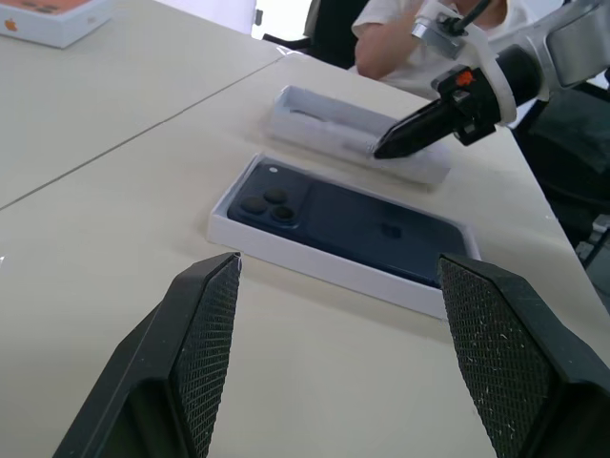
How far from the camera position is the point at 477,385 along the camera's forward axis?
0.262 ft

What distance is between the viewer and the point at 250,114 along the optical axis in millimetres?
394

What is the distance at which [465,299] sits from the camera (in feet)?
0.29

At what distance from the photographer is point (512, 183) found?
0.44 metres

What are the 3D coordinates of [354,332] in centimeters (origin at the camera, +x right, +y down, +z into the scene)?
(2.6, 5.5, 20.4)

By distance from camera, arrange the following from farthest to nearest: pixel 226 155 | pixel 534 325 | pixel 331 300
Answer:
1. pixel 226 155
2. pixel 331 300
3. pixel 534 325

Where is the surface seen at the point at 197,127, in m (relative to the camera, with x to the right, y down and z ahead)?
(-0.097, -0.095, 0.340)

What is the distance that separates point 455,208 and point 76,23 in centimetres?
44.9

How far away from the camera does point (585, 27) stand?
0.891ft

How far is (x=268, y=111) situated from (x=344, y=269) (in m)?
0.26

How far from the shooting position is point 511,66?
0.961ft

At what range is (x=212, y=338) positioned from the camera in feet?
0.25

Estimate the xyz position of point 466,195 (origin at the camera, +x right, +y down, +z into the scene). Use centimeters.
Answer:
(16.2, -3.7, 37.7)

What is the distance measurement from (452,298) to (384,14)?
941mm

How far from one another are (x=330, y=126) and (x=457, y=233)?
17.0 cm

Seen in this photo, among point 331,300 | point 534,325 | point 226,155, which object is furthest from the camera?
point 226,155

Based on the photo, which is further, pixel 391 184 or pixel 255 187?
pixel 391 184

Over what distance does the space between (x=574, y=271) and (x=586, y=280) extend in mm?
11

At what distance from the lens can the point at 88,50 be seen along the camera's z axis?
0.41 meters

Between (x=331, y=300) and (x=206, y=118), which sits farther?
(x=206, y=118)

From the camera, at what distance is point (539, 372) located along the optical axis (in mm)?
61

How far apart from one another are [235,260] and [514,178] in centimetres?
44.5
